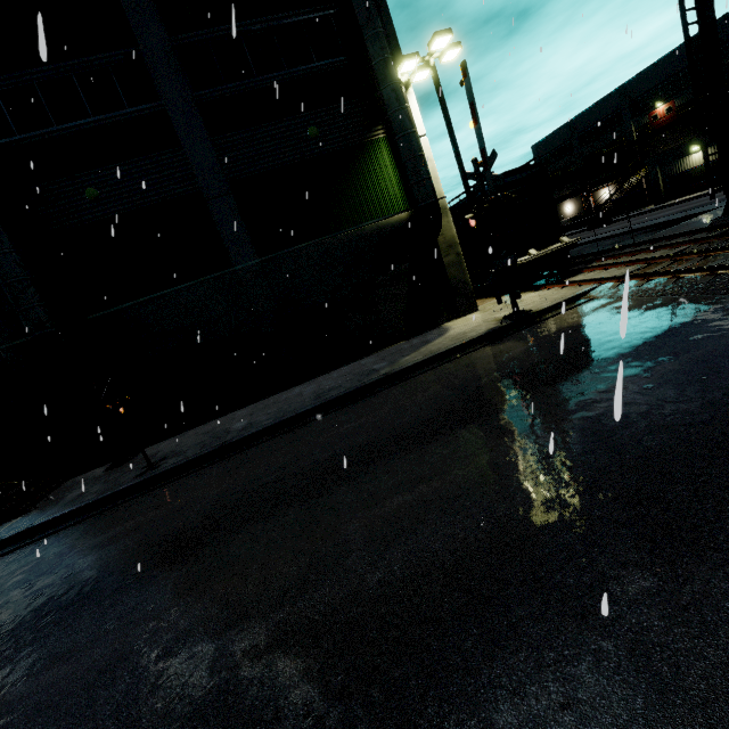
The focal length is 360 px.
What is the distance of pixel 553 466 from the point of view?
4.62m

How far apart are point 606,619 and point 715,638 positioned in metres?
0.61

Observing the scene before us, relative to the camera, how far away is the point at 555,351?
8547mm

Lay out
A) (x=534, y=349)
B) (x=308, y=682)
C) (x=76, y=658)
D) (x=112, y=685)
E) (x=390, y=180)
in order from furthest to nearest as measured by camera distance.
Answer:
1. (x=390, y=180)
2. (x=534, y=349)
3. (x=76, y=658)
4. (x=112, y=685)
5. (x=308, y=682)

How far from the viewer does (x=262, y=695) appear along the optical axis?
123 inches

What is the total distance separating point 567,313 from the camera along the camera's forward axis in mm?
11320

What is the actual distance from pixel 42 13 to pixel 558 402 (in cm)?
1859

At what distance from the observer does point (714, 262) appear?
10227mm

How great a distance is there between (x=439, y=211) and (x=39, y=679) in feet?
49.4

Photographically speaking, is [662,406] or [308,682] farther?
[662,406]

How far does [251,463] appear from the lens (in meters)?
8.69

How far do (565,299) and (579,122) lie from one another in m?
57.1

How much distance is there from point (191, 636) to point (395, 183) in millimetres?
15206

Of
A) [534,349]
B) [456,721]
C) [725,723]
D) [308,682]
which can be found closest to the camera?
[725,723]

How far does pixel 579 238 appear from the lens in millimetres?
15609

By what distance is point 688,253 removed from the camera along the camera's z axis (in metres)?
11.5

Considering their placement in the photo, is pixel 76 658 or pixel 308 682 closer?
pixel 308 682

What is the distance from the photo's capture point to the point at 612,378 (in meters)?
6.28

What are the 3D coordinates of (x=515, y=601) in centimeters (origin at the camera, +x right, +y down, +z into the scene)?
(129, 202, 310)

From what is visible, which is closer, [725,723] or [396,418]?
[725,723]

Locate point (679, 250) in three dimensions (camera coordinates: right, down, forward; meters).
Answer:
(11.25, -4.09, 13.02)

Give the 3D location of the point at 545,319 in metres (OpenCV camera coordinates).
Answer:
(5.70, -1.42, 11.50)

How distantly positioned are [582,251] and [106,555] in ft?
106
